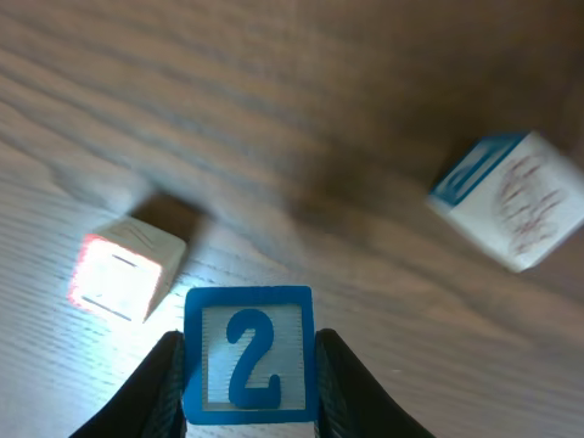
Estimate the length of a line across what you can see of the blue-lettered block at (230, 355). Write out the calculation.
Actual size ≈ 2.8 cm
Edge pixels: (185, 356), (313, 354)
Size in the image = √((313 - 185)² + (356 - 354)²) = 128 px
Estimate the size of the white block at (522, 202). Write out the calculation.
Actual size ≈ 3.8 cm
Edge pixels: (468, 154), (563, 239)
Size in the image = √((563 - 468)² + (239 - 154)²) = 127 px
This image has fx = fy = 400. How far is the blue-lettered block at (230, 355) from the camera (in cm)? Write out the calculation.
Distance = focal length × actual size / size in the image = 400 × 2.8 / 128 = 8.8 cm
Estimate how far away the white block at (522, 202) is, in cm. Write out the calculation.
Distance = focal length × actual size / size in the image = 400 × 3.8 / 127 = 12.0 cm
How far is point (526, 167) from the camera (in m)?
0.114
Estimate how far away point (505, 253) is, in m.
0.120
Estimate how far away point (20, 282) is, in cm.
18.2
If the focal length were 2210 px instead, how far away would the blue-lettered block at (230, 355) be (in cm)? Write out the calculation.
Distance = focal length × actual size / size in the image = 2210 × 2.8 / 128 = 48.3 cm
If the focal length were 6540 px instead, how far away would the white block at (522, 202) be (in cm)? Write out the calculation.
Distance = focal length × actual size / size in the image = 6540 × 3.8 / 127 = 195.7 cm
